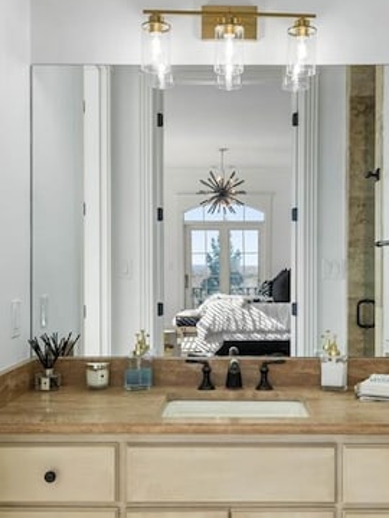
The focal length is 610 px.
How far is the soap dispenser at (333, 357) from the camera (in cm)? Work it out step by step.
Edges: (331, 332), (331, 389)
Real span ≈ 20.1 cm
Span in pixels = 389 - 332 = 57 px
Distance = focal length × real span / span in pixels = 610 × 20.1 / 57 = 215.1 cm
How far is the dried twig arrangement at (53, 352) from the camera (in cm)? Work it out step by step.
Edges: (28, 341), (78, 341)
Real span ≈ 18.3 cm
Span in pixels = 78 - 28 = 50 px
Distance = focal length × real span / span in pixels = 610 × 18.3 / 50 = 223.3 cm
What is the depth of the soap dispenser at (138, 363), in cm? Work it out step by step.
Edges: (139, 330), (139, 390)
Real span ≈ 21.8 cm
Span in pixels = 390 - 330 = 60 px
Distance = focal length × real span / span in pixels = 610 × 21.8 / 60 = 221.6 cm
